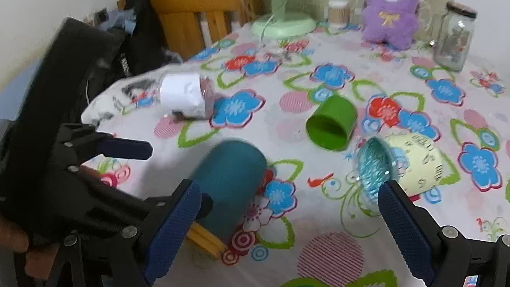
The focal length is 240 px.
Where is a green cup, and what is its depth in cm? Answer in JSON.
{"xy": [329, 127], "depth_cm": 29.9}
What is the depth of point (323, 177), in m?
0.251
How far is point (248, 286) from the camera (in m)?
0.165
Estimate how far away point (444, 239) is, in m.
0.063
